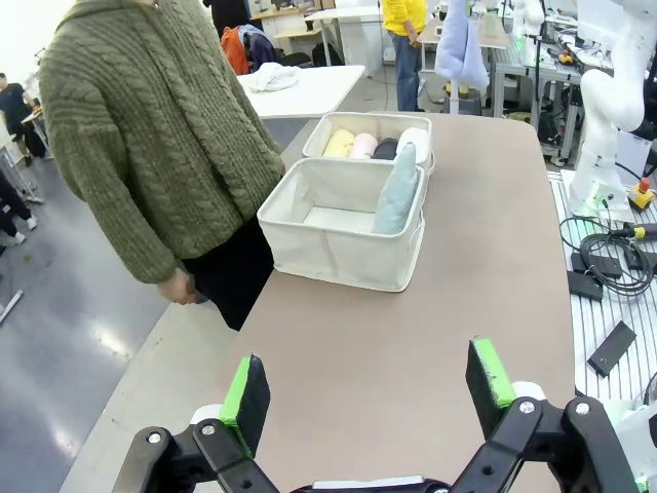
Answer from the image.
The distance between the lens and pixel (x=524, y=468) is 0.41 m.
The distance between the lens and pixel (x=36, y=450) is 1.34 m.
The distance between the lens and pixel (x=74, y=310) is 2.03 m.
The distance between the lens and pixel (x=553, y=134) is 2.49 m.
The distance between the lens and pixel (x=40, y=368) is 1.72 m.
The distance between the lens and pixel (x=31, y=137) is 3.79 m.
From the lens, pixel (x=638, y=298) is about 0.70 m away.
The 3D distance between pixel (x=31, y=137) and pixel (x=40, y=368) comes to 3.83 m.
